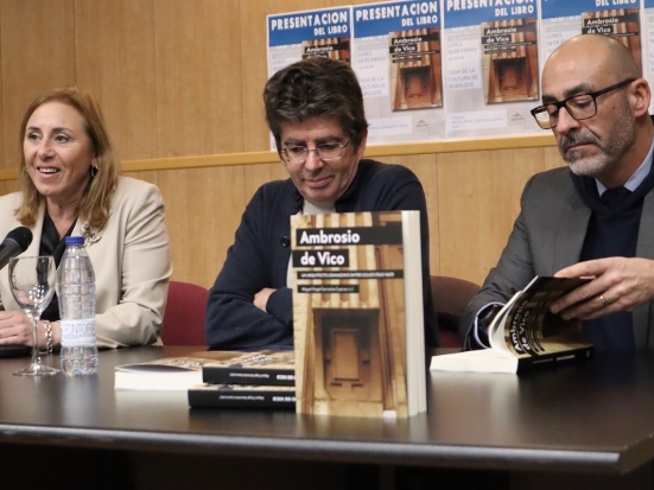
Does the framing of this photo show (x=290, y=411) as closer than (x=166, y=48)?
Yes

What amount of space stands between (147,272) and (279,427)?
1831 mm

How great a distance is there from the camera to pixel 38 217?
3.11 meters

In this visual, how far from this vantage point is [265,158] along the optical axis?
4.64 meters

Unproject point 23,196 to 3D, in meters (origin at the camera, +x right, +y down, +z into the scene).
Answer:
(-1.03, -0.17, 3.18)

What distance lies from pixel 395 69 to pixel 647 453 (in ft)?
11.3

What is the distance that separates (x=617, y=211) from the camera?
2458mm

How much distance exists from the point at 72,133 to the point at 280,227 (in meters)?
0.94

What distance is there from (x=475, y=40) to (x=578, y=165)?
1864 mm

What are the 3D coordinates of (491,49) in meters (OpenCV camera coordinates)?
(0.73, -0.87, 4.15)

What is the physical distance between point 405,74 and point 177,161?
1.32m

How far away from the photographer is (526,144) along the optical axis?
4082 mm

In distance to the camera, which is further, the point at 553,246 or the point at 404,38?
the point at 404,38

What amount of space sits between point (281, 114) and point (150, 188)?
0.83 metres

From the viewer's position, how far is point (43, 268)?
6.74ft

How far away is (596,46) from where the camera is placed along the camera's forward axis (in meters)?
2.46

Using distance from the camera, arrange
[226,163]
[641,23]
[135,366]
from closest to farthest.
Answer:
[135,366]
[641,23]
[226,163]

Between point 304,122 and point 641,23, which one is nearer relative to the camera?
point 304,122

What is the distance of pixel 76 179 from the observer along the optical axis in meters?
3.10

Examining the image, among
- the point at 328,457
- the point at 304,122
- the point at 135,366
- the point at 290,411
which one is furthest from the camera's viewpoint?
the point at 304,122

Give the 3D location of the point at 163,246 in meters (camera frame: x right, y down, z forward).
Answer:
(-0.53, 0.00, 3.05)

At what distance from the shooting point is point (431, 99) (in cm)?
425

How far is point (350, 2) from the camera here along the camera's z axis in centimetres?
444
